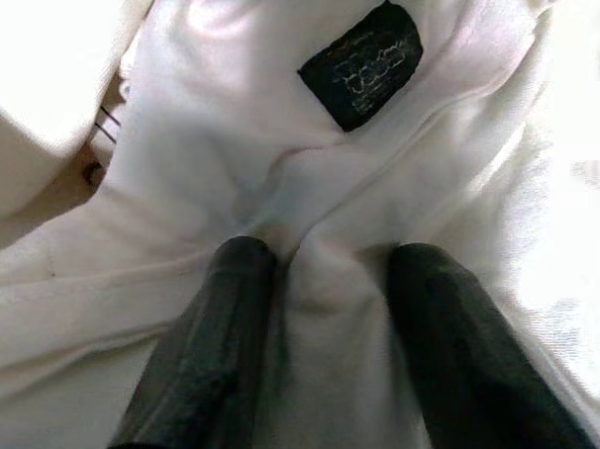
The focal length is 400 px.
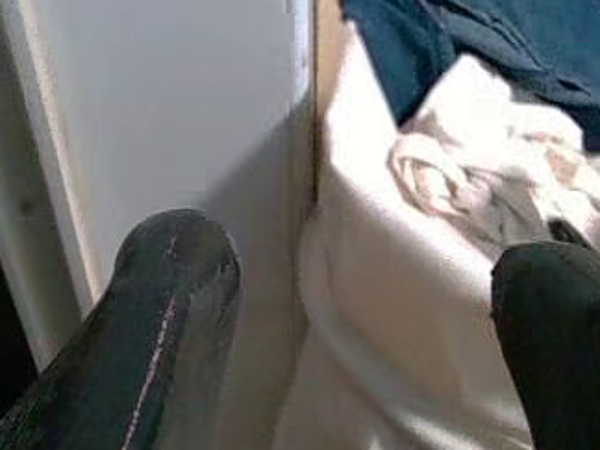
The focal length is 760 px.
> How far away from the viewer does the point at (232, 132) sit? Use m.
0.396 metres.
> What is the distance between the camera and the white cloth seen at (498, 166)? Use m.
0.359 metres.
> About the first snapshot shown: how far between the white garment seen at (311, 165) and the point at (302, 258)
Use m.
0.023 metres.
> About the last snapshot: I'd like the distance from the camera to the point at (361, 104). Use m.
0.352 metres.
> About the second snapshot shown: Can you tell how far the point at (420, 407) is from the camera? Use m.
0.295 metres.
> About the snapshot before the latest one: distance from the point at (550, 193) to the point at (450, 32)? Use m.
0.047 metres.
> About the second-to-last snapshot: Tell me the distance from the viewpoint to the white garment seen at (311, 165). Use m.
0.097 metres.
